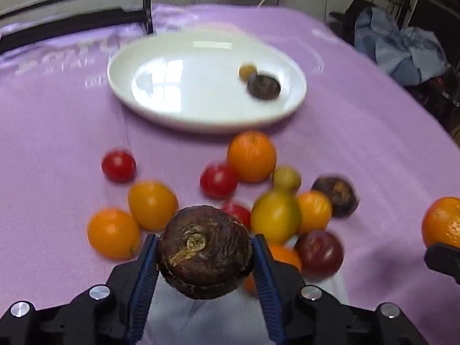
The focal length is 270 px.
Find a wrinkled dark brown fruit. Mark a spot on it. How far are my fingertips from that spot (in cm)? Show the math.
Where the fingertips would meet: pixel (203, 246), depth: about 13.1 cm
Wrinkled dark brown fruit: pixel (203, 250), depth: about 10.7 cm
Ahead = object depth - fingertip depth = 10.7 - 13.1 = -2.4 cm
Right of the fingertips: about 0.0 cm
Down from the fingertips: about -0.4 cm
Distance = sqrt(ahead^2 + right^2 + down^2) = sqrt((-2.4)^2 + 0.0^2 + (-0.4)^2) = 2.4 cm
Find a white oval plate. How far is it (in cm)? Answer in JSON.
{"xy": [191, 91], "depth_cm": 33.1}
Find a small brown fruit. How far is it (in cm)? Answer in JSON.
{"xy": [264, 87], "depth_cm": 31.8}
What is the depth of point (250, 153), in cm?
23.0
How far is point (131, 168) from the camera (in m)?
0.229
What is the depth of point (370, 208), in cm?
23.6
